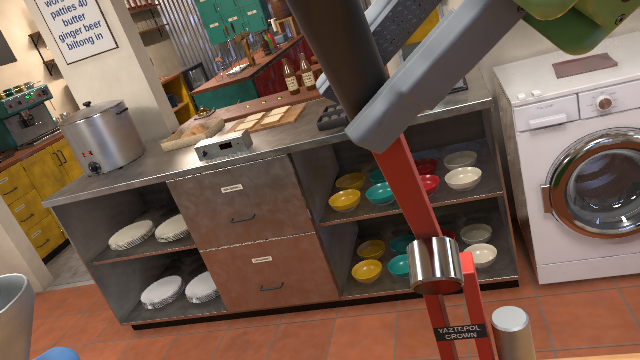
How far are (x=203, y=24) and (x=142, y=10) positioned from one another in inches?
36.21

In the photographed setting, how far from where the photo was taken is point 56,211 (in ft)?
7.761

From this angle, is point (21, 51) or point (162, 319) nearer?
point (162, 319)

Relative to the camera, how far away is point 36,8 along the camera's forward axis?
256.0 cm

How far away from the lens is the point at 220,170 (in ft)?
6.654

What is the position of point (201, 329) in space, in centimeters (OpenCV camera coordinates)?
(-63.1, 79.6, 251.4)

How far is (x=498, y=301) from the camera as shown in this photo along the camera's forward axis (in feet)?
6.669

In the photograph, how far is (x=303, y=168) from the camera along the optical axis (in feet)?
6.743

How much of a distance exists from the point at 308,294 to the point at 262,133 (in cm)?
79.0

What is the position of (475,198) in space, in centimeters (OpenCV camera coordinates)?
(62.4, 7.4, 189.5)

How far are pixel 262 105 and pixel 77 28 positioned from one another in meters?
1.073

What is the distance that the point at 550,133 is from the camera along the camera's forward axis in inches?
68.26

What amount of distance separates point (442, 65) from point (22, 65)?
5.760m

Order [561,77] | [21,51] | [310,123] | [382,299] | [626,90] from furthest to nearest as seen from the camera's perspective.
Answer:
[21,51] > [382,299] > [310,123] > [561,77] > [626,90]

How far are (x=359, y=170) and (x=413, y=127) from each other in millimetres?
357

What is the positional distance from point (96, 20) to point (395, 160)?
269.6 cm

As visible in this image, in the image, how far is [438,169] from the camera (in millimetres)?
2218

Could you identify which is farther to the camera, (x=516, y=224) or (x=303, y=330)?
(x=516, y=224)

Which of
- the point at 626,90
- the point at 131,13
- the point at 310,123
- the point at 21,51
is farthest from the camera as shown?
the point at 131,13

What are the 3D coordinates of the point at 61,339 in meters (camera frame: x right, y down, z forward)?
(-1.568, 0.968, 2.863)

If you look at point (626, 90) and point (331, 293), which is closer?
point (626, 90)

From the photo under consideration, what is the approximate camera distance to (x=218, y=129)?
8.168 feet

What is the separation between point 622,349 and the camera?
5.396ft
